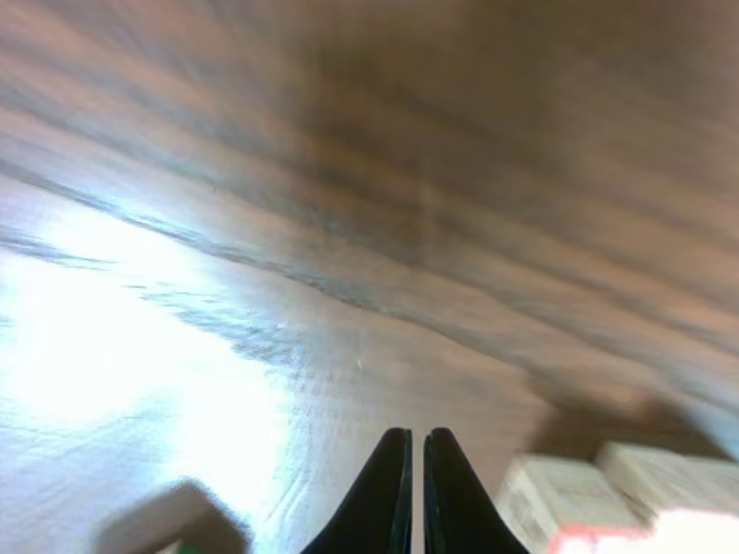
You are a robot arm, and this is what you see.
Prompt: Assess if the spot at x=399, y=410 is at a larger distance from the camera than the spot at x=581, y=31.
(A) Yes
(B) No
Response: A

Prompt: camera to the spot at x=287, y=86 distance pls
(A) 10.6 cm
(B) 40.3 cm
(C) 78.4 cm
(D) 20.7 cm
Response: A

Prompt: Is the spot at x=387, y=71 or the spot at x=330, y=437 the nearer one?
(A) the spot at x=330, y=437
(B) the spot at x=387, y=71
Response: B

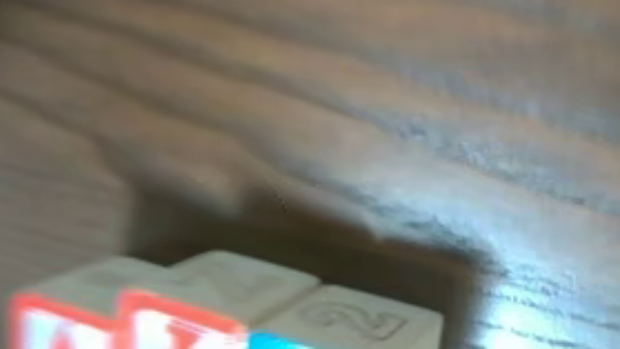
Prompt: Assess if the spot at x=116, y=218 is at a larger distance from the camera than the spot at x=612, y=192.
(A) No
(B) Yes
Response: B

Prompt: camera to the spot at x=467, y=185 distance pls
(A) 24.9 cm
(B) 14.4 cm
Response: B

